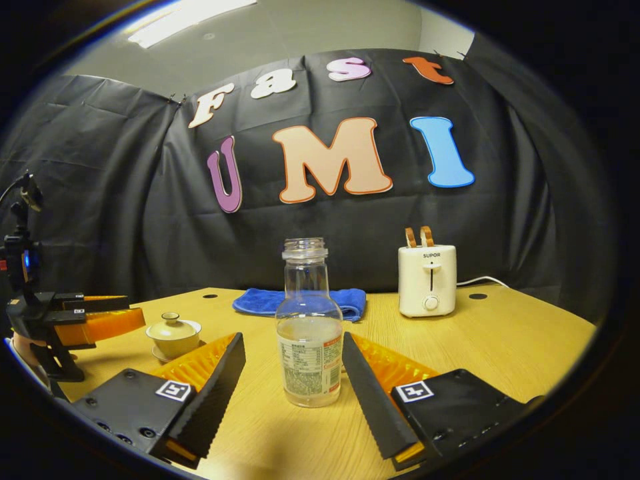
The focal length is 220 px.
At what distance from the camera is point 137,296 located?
1.930 ft

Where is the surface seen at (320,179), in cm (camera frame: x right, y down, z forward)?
(0.4, -19.4, 57.5)

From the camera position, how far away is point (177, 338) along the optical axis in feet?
0.602

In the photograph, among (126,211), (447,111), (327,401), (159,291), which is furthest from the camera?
(159,291)

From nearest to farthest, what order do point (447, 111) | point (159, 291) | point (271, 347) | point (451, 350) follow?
point (451, 350) → point (271, 347) → point (447, 111) → point (159, 291)

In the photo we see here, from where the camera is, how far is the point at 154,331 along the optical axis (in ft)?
0.590

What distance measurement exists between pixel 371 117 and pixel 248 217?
0.535 m

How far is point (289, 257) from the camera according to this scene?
14.8 centimetres

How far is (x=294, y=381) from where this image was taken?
130 millimetres

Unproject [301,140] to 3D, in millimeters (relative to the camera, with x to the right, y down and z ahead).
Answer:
(-51, -348, 588)

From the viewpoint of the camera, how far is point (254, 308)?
43.2 cm

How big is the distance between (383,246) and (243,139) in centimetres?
62.9

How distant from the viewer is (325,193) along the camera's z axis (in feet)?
1.892

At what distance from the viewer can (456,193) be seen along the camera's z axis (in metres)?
0.478

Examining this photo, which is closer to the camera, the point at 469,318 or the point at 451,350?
the point at 451,350

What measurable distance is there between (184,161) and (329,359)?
930mm

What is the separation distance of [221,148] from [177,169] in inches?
8.50

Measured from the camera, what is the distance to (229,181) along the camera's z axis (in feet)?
2.222

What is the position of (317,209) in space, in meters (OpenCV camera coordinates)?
(-0.007, -0.096, 0.587)

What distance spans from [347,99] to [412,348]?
769 millimetres

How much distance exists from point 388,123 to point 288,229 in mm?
478

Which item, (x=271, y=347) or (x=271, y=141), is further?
(x=271, y=141)

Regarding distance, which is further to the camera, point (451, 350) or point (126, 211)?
point (126, 211)
